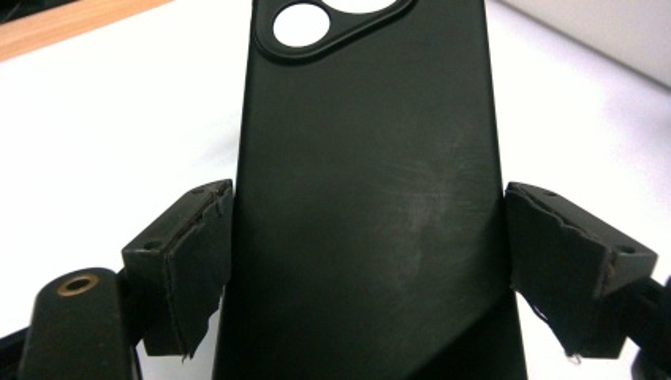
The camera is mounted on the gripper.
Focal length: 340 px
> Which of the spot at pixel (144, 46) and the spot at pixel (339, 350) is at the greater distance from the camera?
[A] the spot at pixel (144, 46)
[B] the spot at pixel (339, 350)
A
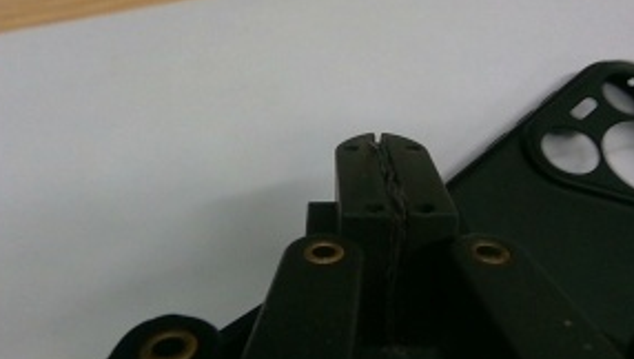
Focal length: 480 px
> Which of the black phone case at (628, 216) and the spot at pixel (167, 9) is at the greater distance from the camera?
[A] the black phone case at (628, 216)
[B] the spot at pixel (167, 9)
B
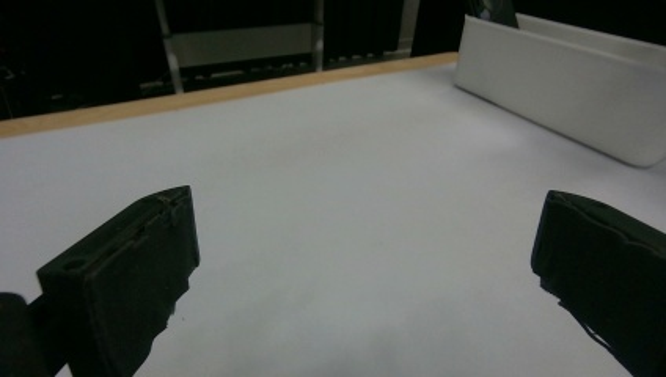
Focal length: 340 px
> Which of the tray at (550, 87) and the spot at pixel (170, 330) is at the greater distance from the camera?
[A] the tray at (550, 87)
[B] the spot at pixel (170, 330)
A
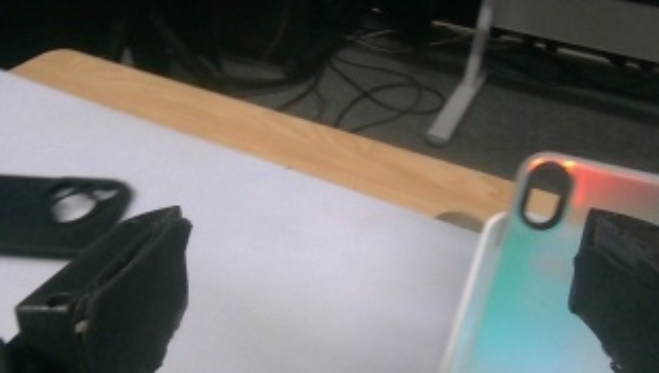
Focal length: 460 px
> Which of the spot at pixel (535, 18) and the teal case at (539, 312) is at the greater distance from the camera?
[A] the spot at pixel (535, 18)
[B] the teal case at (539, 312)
A
